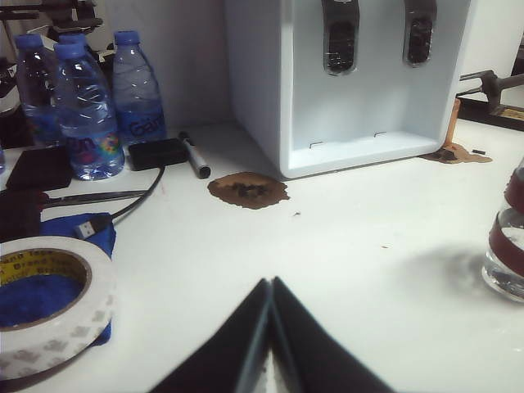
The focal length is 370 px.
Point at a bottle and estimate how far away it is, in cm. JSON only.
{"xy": [86, 108], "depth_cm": 45.1}
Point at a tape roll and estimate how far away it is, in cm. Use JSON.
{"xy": [33, 347], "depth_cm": 23.6}
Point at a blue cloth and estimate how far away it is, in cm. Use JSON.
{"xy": [38, 296], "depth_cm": 27.2}
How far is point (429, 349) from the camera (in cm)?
27.0
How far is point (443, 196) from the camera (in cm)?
43.3
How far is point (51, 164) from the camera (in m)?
0.492
